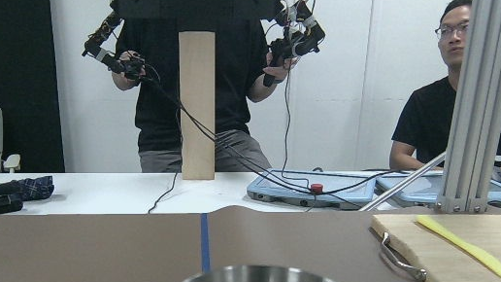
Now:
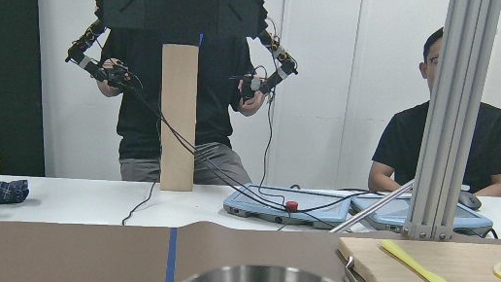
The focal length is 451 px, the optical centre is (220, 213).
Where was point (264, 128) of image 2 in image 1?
[282, 113]
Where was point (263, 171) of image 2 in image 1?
[285, 156]
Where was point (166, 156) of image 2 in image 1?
[187, 145]
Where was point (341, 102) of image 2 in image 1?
[358, 82]
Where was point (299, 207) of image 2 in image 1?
[324, 189]
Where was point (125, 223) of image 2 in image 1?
[152, 212]
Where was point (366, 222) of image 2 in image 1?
[393, 201]
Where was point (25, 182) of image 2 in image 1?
[50, 178]
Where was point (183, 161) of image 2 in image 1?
[204, 150]
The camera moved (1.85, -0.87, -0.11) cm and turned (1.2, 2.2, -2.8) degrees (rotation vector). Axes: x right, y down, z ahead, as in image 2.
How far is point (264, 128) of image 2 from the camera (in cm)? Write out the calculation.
Same point in image 1: (282, 113)
Lens distortion: small
Corrected for the turn = (282, 113) rotated by (-1.2, -2.2, 2.8) degrees = (269, 126)
Disparity in x = 269 - 264 = 5 px, too small to triangulate
Depth ≈ 257.2 cm
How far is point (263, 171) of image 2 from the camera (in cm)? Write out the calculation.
Same point in image 1: (285, 156)
Lens distortion: small
Corrected for the turn = (285, 156) rotated by (-1.2, -2.2, 2.8) degrees = (270, 169)
Disparity in x = 270 - 263 = 7 px, too small to triangulate
Depth ≈ 264.6 cm
